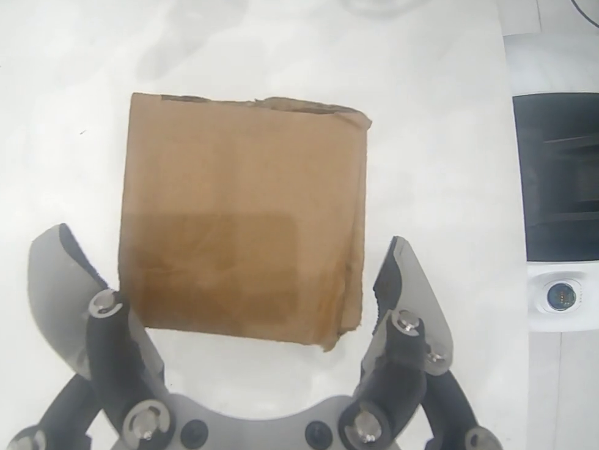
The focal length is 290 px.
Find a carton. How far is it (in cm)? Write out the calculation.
Position in the image: (242, 220)
Endpoints: (121, 215), (364, 227)
Apparent span = √((364 − 121)² + (227 − 215)²) = 243 px
Real span ≈ 8.3 cm
Depth = focal length × real span / apparent span = 290 × 8.3 / 243 = 9.9 cm
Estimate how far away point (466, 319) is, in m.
0.179
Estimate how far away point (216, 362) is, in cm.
18.2
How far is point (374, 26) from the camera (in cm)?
18.0
